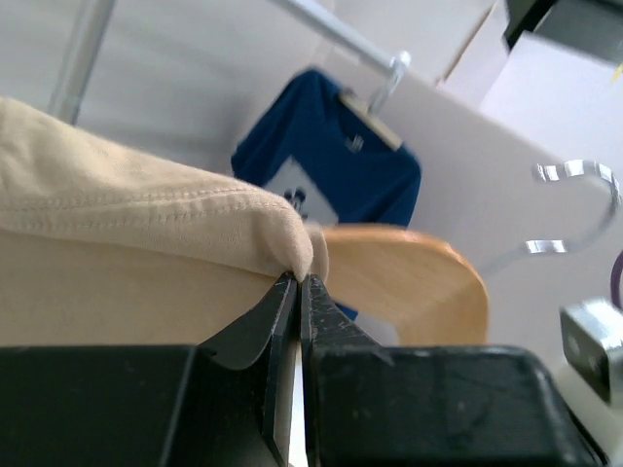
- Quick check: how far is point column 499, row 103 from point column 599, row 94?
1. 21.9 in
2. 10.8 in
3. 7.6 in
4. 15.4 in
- 4.
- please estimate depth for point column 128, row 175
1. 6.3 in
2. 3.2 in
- 1.
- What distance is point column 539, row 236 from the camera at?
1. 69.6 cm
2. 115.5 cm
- 1.
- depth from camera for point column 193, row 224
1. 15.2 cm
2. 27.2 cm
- 1.
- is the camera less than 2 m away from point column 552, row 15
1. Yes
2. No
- 2.
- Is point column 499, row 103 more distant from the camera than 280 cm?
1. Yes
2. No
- 2.
